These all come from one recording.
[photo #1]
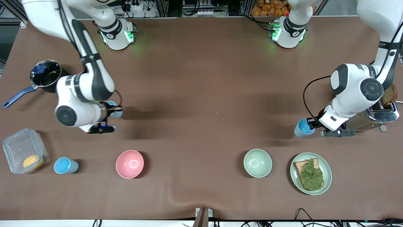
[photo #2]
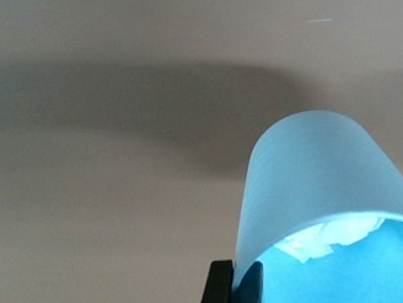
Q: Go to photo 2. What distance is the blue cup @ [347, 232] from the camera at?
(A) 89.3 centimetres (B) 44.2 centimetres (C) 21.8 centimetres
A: (C) 21.8 centimetres
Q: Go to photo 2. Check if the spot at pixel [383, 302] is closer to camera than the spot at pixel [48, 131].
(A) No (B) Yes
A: (B) Yes
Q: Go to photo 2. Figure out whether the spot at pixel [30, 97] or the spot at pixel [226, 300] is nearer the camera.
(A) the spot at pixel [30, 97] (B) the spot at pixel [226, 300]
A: (B) the spot at pixel [226, 300]
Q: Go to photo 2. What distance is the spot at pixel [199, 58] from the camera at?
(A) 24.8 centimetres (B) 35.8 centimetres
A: (A) 24.8 centimetres
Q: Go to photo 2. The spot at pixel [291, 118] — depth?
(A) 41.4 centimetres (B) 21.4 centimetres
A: (B) 21.4 centimetres
